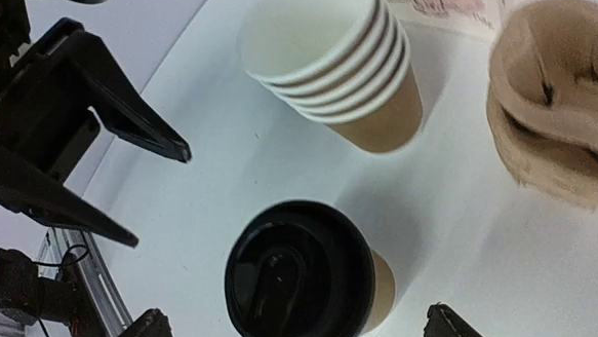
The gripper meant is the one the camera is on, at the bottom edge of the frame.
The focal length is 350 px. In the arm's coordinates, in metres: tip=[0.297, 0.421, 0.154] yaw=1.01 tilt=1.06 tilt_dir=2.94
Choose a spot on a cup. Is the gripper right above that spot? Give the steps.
Cup: at (308, 287)
Going straight down, the gripper lands at: (422, 320)
Error right in the image ~ -0.030 m
Error up in the image ~ 0.021 m
Image right, in the arm's axes = (cos(yaw), sin(yaw)) = (cos(1.01), sin(1.01)) = (0.532, 0.847)
Image up, in the arm's axes = (-sin(yaw), cos(yaw)) = (-0.847, 0.532)
Move = error right * image right + error up * image up = -0.030 * (0.532, 0.847) + 0.021 * (-0.847, 0.532) = (-0.034, -0.014) m
Goal = tip + move = (0.297, 0.421) + (-0.034, -0.014) = (0.263, 0.407) m
Length of the move = sqrt((-0.034)**2 + (-0.014)**2) = 0.037 m
Lined up (within 0.02 m)? 0.037 >= 0.02, so no
